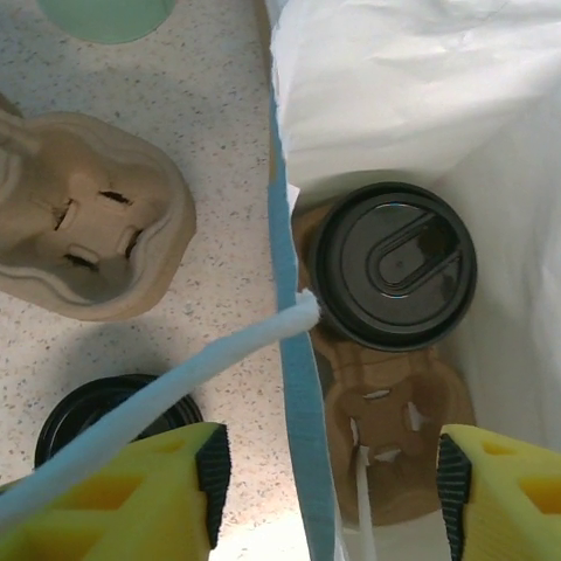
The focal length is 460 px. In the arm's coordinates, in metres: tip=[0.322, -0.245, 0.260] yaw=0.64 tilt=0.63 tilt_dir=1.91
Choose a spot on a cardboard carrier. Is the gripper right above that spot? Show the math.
Cardboard carrier: at (386, 411)
Where the gripper would land: (262, 366)
Error right in the image ≈ 0.087 m
Error up in the image ≈ -0.031 m
Image right, in the arm's axes = (cos(yaw), sin(yaw)) = (cos(0.64), sin(0.64)) = (0.802, 0.597)
Image up, in the arm's axes = (-sin(yaw), cos(yaw)) = (-0.597, 0.802)
Move = error right · image right + error up · image up = 0.087 · (0.802, 0.597) + (-0.031) · (-0.597, 0.802) = (0.088, 0.027) m
Target = tip + move = (0.322, -0.245) + (0.088, 0.027) = (0.410, -0.218) m
Length of the move = √(0.088² + 0.027²) = 0.092 m
Lined up (within 0.02 m)? 0.092 ≥ 0.02, so no
